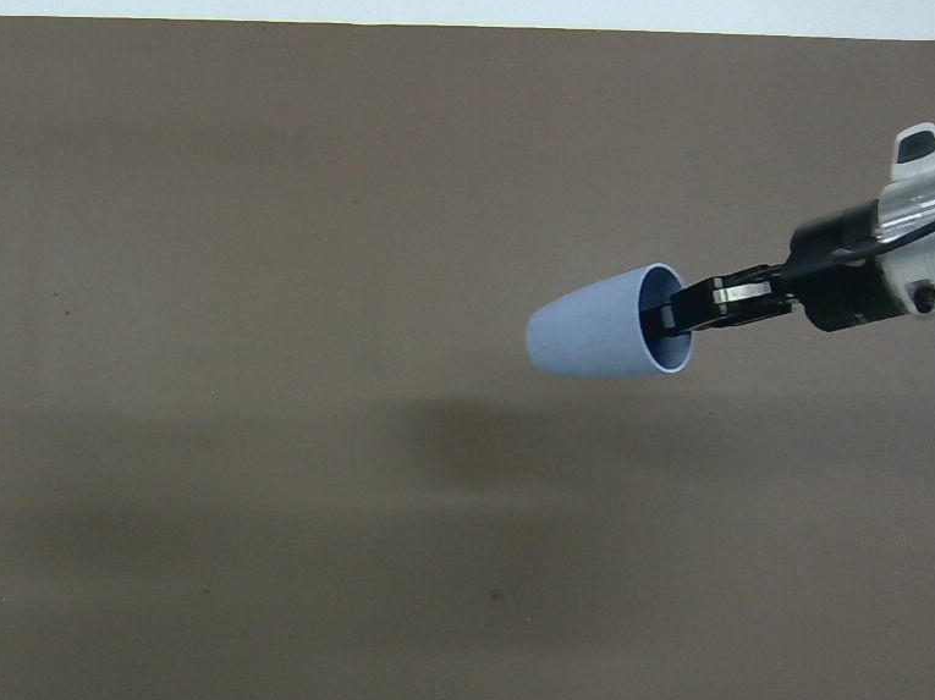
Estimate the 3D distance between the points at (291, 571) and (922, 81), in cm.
84.0
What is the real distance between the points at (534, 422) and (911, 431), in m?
0.386
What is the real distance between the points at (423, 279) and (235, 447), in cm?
26.2
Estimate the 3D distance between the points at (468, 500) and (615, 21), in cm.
53.4
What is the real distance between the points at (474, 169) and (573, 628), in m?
0.484
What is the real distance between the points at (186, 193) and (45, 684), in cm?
51.9
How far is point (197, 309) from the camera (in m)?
0.859
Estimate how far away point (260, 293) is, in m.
0.860
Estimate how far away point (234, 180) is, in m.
0.878
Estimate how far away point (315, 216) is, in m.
0.873
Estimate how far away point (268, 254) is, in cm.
87.0
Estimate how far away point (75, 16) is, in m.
0.883
